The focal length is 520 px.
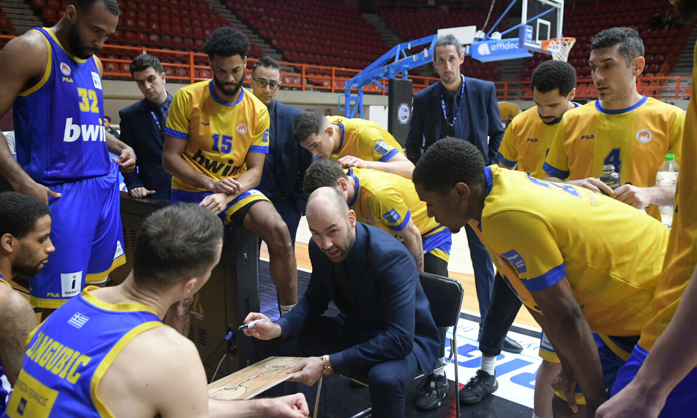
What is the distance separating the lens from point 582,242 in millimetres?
1728

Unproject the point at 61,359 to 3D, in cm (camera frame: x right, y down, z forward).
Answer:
(-71, 37, 129)

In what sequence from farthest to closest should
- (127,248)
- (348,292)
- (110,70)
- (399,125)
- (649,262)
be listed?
(110,70) → (399,125) → (127,248) → (348,292) → (649,262)

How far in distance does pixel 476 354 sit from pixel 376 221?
1.35 metres

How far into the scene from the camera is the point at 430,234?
3569 millimetres

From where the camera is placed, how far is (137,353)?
1253mm

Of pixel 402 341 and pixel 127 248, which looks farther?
pixel 127 248

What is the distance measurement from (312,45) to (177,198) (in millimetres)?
17810

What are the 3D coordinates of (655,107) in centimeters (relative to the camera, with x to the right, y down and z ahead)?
(153, -51, 261)

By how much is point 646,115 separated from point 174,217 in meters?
2.32

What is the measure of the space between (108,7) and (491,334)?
2.67 meters

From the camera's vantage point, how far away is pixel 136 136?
4111 millimetres

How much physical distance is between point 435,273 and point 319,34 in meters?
18.7

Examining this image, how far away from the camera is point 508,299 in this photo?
9.57 ft

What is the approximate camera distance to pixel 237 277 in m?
2.93

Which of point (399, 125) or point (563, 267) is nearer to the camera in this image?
point (563, 267)

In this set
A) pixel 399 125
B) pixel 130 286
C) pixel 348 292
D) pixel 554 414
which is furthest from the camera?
pixel 399 125

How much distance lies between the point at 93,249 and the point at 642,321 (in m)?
2.64

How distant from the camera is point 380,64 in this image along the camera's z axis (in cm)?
1277

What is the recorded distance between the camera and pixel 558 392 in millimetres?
2133

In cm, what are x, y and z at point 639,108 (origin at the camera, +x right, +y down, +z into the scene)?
(146, -50, 264)

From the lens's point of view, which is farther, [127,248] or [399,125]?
[399,125]

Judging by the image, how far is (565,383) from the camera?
2008 mm
